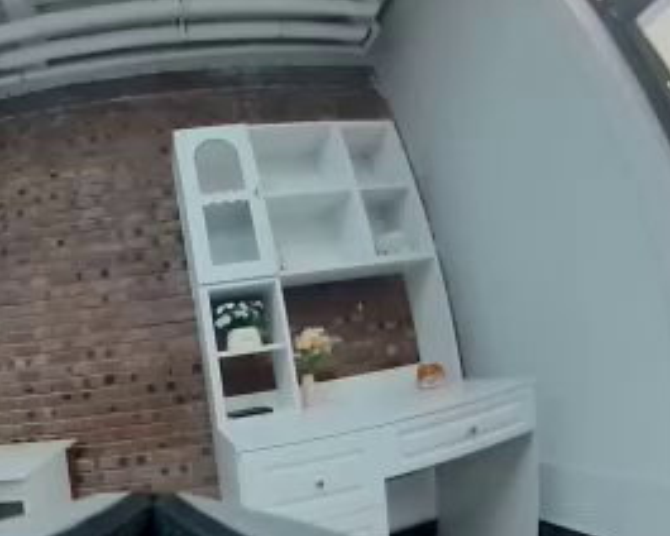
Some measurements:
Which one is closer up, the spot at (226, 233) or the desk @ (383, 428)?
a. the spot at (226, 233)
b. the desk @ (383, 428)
b. the desk @ (383, 428)
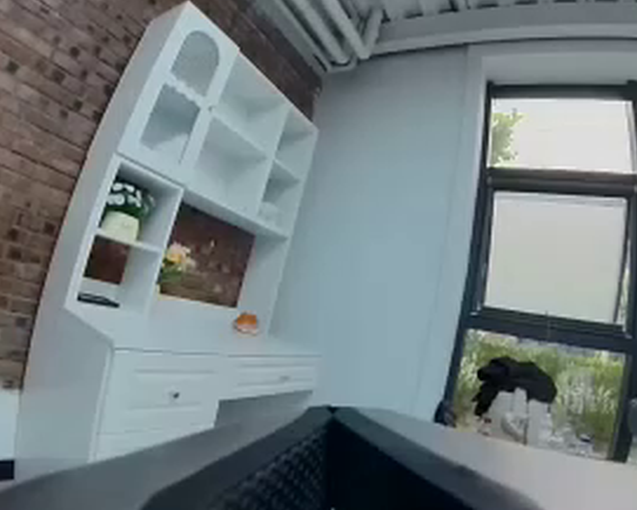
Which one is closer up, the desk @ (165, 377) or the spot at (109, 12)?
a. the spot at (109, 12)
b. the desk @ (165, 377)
b. the desk @ (165, 377)
